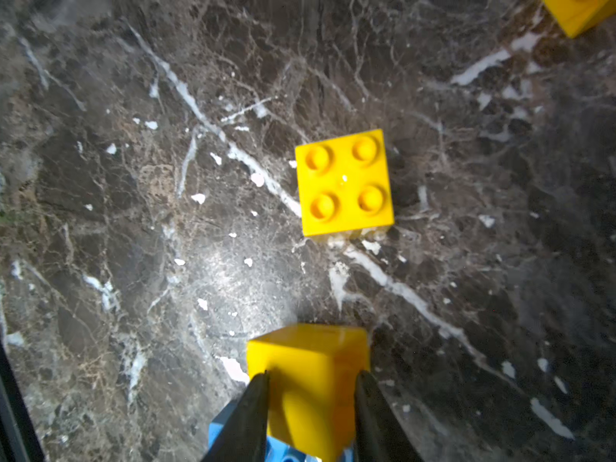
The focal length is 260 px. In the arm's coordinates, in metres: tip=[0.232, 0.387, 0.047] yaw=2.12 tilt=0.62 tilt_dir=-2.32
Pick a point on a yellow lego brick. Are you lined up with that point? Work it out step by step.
Yellow lego brick: at (342, 166)
Spot straight below the gripper: (308, 385)
Offset right in the image ≈ 0.014 m
Offset up in the image ≈ 0.072 m
Image right, in the arm's axes = (cos(yaw), sin(yaw)) = (cos(2.12), sin(2.12)) = (-0.522, 0.853)
Image up, in the arm's axes = (-sin(yaw), cos(yaw)) = (-0.853, -0.522)
Move = offset right × image right + offset up × image up = 0.014 × (-0.522, 0.853) + 0.072 × (-0.853, -0.522) = (-0.069, -0.026) m
Target = tip + move = (0.232, 0.387) + (-0.069, -0.026) = (0.163, 0.361) m
Length of the move = √((-0.069)² + (-0.026)²) = 0.074 m
Lined up (within 0.02 m)? 0.074 ≥ 0.02, so no
